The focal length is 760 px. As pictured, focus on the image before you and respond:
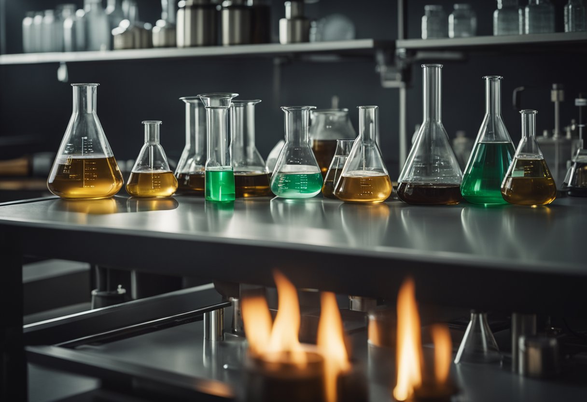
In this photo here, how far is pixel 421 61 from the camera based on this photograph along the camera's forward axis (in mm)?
3096

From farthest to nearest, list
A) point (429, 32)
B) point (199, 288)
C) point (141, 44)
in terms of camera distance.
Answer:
point (141, 44)
point (429, 32)
point (199, 288)

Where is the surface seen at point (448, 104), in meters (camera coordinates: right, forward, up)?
(0.63, 3.09, 0.39)

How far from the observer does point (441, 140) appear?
1.18 metres

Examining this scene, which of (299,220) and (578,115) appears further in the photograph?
(578,115)

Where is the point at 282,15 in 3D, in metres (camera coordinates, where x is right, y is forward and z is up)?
(-0.05, 3.49, 0.85)

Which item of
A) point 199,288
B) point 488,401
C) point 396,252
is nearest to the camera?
point 396,252

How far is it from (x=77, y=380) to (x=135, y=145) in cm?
258

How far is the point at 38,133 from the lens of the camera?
4.20 m

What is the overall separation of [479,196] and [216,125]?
1.34 ft

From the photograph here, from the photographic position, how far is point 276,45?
276 centimetres

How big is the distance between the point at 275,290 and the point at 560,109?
5.32 feet

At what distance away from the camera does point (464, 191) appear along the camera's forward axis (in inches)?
44.9

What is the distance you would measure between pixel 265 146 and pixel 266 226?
2.68 metres

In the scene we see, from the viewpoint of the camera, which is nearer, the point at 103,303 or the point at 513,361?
the point at 513,361

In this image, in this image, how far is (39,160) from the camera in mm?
3480

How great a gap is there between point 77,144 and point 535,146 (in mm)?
723

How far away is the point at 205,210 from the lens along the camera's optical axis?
42.8 inches

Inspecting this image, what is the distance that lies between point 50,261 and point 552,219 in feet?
8.78

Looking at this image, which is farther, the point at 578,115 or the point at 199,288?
the point at 578,115

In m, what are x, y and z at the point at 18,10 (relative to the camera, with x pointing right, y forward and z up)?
(-1.53, 4.24, 1.06)

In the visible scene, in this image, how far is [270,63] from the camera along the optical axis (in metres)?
3.56

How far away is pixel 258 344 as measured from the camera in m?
0.85
